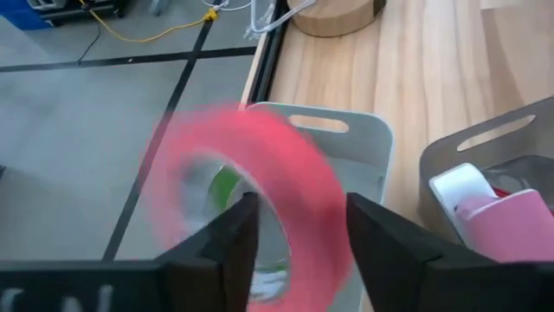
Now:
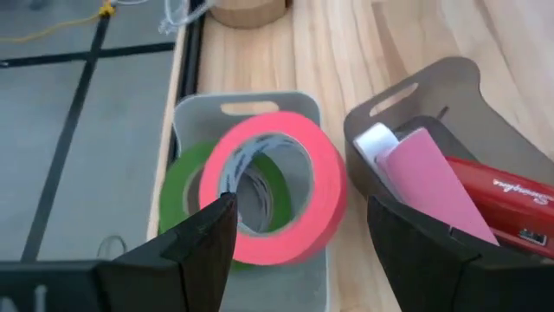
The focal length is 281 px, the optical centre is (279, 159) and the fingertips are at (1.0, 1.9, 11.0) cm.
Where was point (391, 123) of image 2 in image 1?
[487, 161]
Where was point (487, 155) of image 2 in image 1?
out of view
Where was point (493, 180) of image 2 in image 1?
out of view
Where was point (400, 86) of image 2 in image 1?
[508, 117]
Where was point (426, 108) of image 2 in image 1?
[541, 148]
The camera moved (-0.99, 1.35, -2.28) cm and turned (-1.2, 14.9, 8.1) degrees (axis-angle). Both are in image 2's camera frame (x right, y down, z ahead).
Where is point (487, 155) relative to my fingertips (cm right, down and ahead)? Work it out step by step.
In image 1: out of view, so can't triangulate
Estimated depth ≈ 27.6 cm
Right of the camera ≈ 20.7 cm
Down from the camera ≈ -0.4 cm
From the fingertips = (right, down, depth) - fingertips = (20.7, -0.4, 27.6) - (1.0, 1.9, 11.0) = (19.7, -2.3, 16.6) cm
Between the fingers? no
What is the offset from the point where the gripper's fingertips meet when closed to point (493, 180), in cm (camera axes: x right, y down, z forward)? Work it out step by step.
In image 1: out of view, so can't triangulate
Estimated depth ≈ 21.0 cm
Right of the camera ≈ 16.2 cm
Down from the camera ≈ 1.6 cm
From the fingertips = (right, down, depth) - fingertips = (16.2, 1.6, 21.0) - (1.0, 1.9, 11.0) = (15.2, -0.3, 10.0) cm
Between the fingers? no
